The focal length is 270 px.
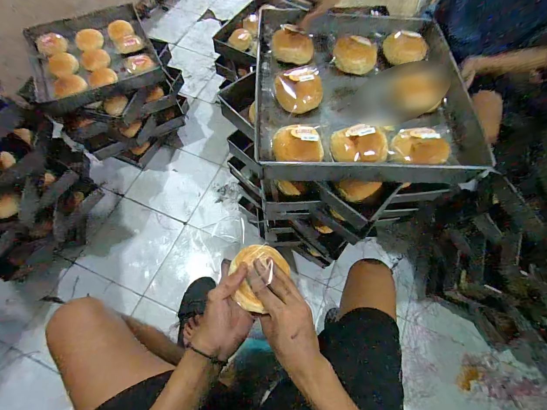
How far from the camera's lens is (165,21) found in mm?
1751

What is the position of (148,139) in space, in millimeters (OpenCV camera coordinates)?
(-574, -301, 1231)

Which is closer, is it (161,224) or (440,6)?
(440,6)

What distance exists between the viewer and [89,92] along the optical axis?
101.5cm

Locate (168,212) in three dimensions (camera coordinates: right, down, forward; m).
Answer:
(-0.456, 0.033, 1.160)

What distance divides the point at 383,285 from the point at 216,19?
2.027 metres

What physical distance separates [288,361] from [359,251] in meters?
0.808

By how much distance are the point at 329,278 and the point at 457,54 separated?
807mm

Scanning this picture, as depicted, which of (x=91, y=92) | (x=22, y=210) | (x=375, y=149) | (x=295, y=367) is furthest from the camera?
(x=91, y=92)

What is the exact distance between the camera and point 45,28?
1.094 metres

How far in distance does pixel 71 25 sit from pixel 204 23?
0.931 m

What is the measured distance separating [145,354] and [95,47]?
3.975 ft

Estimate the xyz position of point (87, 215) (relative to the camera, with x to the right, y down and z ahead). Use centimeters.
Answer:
(-76.2, 4.4, 109.5)

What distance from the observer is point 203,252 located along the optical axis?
3.647 feet

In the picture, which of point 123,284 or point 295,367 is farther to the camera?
point 123,284

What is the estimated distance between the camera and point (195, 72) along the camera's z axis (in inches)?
61.87

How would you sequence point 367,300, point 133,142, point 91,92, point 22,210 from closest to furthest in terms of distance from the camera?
point 367,300 → point 22,210 → point 91,92 → point 133,142

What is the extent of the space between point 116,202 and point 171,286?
1.508 ft

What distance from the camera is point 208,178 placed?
1.241 meters

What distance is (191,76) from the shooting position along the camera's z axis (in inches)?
61.13

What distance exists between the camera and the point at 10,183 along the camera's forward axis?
33.98 inches

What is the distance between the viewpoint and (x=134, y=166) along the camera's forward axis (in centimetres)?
124.0

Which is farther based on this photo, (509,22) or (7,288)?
(7,288)
